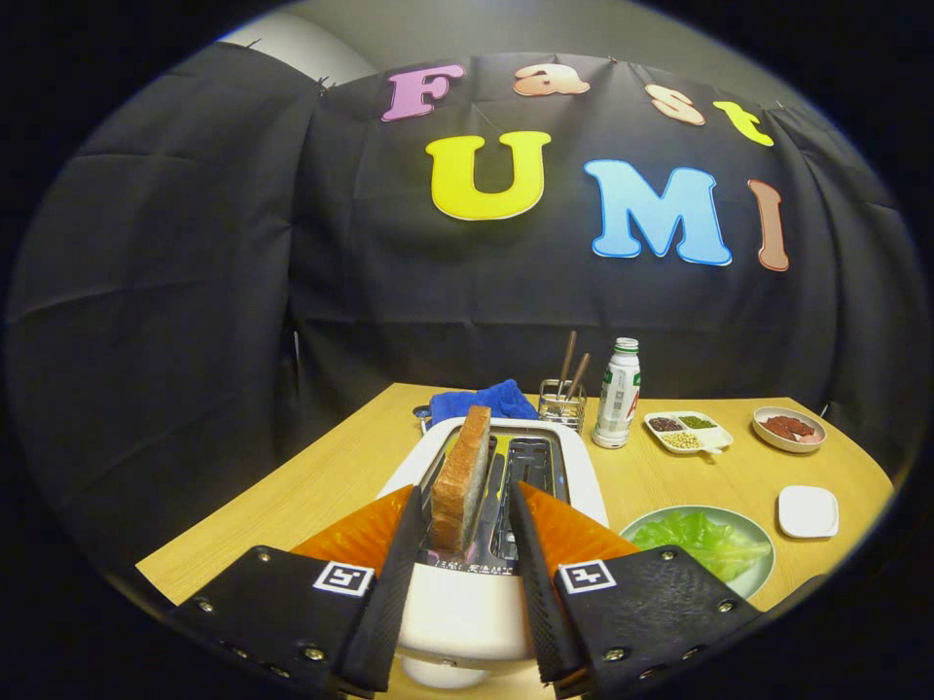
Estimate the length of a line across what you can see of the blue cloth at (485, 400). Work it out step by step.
Physical size ≈ 16.2 cm
Edges: (429, 405), (525, 398)
Size in pixels = √((525 - 429)² + (405 - 398)²) = 96 px
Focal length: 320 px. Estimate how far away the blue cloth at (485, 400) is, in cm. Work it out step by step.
Distance from the camera = focal length × physical size / size in pixels = 320 × 16.2 / 96 = 54.0 cm
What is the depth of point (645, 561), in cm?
5.9
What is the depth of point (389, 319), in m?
0.772
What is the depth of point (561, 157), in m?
0.583
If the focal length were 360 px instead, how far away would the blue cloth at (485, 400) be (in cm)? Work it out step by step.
Distance from the camera = focal length × physical size / size in pixels = 360 × 16.2 / 96 = 60.8 cm
